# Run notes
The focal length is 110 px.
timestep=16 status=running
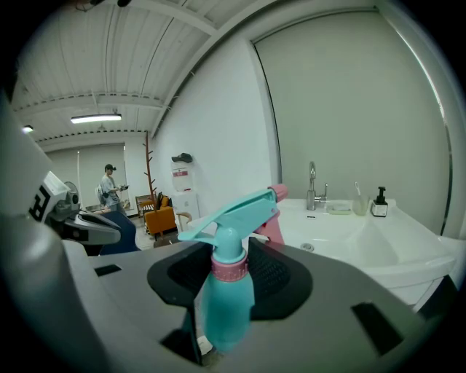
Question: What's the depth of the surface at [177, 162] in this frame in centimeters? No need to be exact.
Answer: 128 centimeters

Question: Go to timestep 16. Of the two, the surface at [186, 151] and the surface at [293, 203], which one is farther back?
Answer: the surface at [186, 151]

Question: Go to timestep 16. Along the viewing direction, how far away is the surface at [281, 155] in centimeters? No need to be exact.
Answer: 79 centimeters

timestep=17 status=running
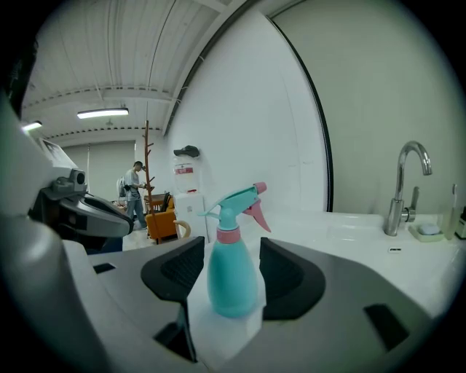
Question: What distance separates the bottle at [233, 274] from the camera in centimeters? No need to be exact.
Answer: 11 centimeters

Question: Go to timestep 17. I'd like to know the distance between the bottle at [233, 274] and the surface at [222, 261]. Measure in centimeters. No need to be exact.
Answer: 2 centimeters

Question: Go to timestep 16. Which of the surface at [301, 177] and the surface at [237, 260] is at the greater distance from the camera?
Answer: the surface at [301, 177]

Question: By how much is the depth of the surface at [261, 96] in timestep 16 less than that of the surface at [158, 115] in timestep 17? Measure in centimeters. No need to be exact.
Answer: 164 centimeters

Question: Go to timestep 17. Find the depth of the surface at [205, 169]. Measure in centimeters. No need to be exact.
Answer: 104 centimeters

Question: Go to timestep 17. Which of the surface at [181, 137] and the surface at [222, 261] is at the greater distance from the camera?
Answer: the surface at [181, 137]

